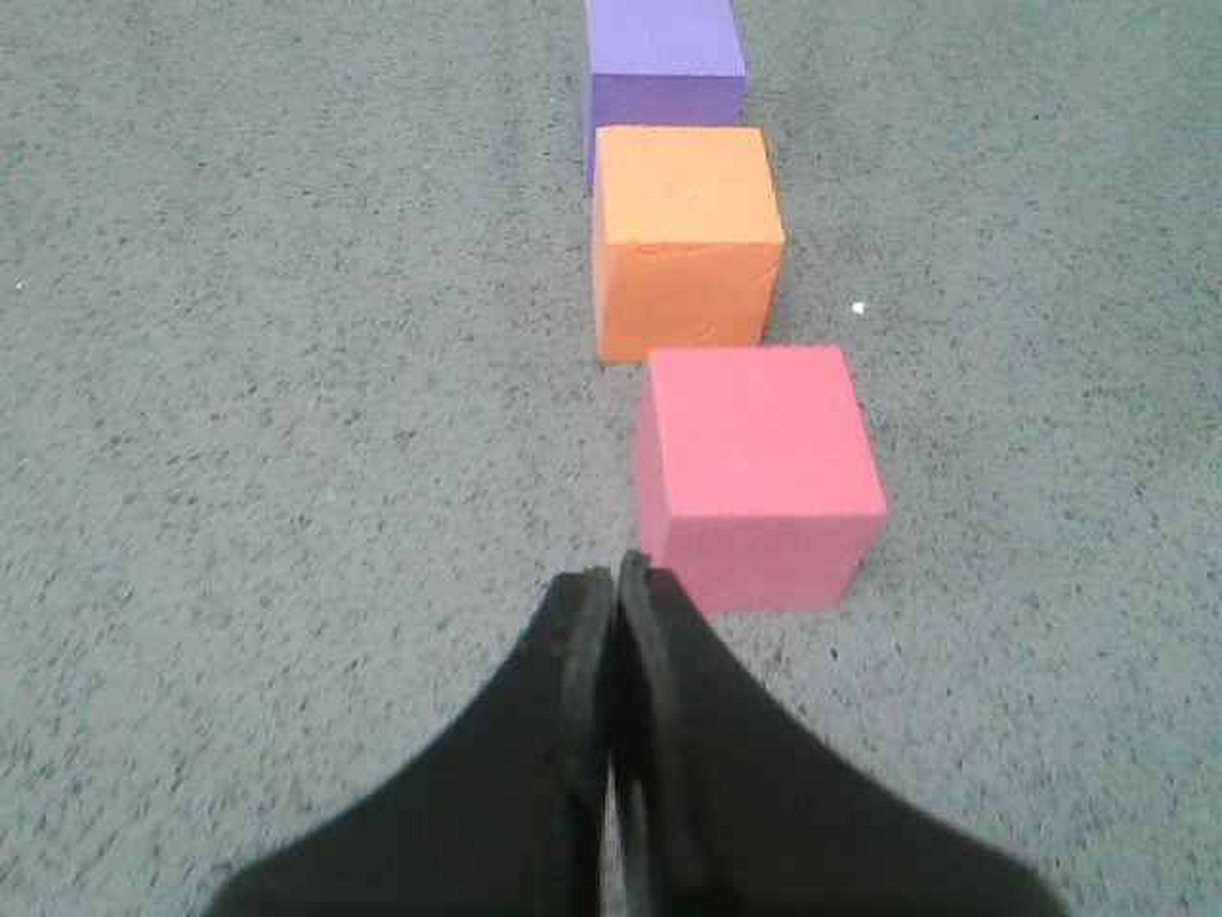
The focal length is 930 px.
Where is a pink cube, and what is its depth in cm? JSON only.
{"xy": [760, 505], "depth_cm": 25.0}
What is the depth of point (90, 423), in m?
0.325
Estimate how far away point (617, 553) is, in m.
0.306
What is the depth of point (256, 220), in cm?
38.9
